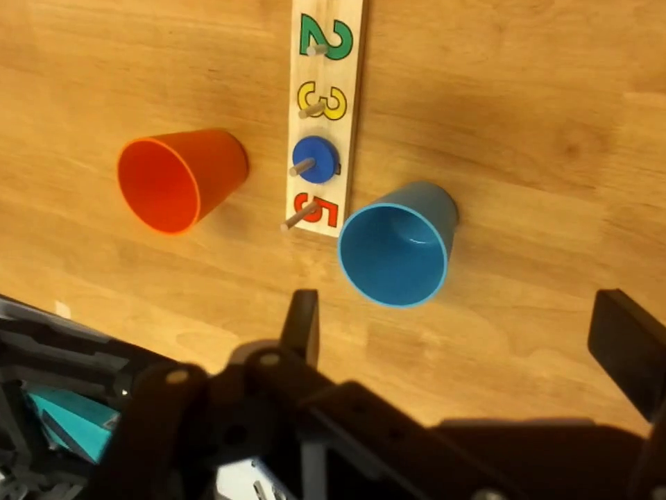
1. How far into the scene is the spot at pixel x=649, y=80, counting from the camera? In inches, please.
12.1 in.
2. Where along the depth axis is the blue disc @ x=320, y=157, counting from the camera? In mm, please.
400 mm.
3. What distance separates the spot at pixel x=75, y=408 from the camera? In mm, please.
1119 mm.
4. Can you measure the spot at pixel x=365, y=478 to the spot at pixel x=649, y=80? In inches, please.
12.9 in.
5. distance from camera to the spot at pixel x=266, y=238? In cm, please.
48.5 cm.
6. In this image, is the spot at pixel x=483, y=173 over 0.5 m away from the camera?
No.
